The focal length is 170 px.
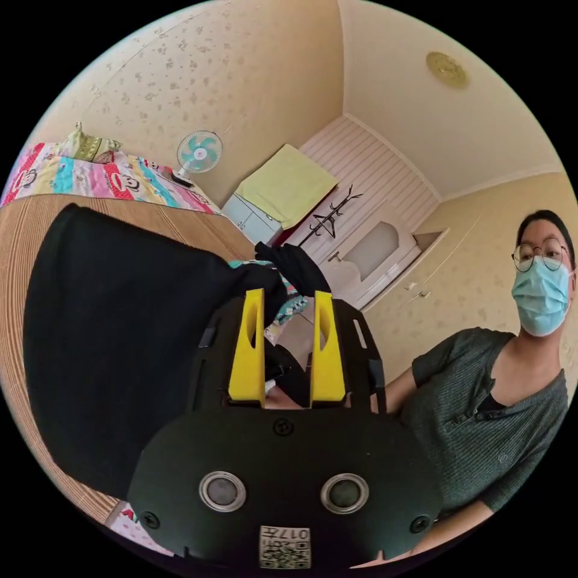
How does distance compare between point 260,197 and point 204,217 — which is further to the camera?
point 260,197

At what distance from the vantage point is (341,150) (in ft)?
6.191

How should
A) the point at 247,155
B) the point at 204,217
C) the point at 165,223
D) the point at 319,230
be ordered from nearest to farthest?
the point at 165,223 → the point at 204,217 → the point at 247,155 → the point at 319,230

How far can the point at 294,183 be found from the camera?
6.432ft

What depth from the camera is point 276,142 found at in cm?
171.7

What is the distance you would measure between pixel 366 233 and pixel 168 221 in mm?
2307

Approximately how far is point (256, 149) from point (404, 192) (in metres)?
2.128

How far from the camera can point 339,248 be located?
2.273m

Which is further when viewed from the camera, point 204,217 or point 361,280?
point 361,280

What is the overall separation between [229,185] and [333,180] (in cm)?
136.1

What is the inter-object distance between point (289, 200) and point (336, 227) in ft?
2.411

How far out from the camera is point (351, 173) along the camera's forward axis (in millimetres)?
1958

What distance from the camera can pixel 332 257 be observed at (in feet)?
7.615

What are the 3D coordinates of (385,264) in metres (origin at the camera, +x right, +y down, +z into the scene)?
(1.391, -0.460, 2.266)

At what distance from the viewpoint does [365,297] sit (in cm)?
243.6

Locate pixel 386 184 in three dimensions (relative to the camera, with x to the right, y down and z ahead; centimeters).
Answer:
(136.7, -158.3, 190.0)

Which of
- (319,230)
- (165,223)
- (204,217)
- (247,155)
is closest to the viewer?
(165,223)

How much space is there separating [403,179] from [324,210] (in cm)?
135.6

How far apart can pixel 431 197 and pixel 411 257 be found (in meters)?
1.056

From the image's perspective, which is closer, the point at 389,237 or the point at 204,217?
the point at 204,217

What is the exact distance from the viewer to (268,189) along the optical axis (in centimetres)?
197.1

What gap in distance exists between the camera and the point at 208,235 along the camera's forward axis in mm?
788

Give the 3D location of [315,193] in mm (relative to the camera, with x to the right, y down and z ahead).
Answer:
(310, -1329, 1985)
